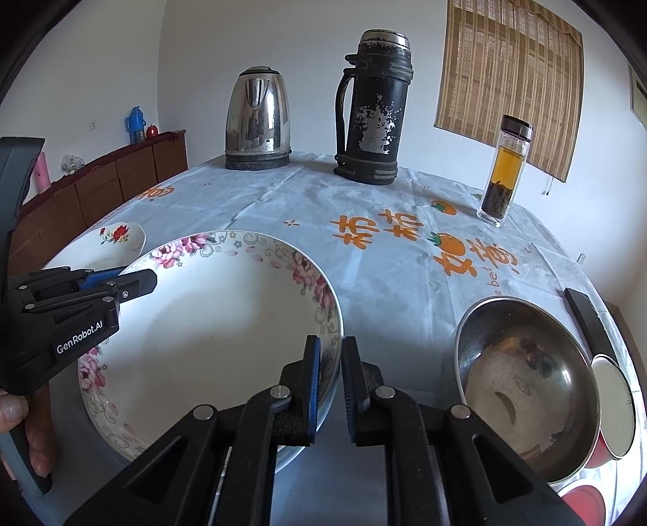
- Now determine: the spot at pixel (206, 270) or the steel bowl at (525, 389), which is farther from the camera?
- The spot at pixel (206, 270).
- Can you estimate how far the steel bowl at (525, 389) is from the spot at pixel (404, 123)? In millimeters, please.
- 1780mm.
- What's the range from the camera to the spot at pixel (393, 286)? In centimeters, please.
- 23.0cm.
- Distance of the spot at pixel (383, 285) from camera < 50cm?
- Yes.
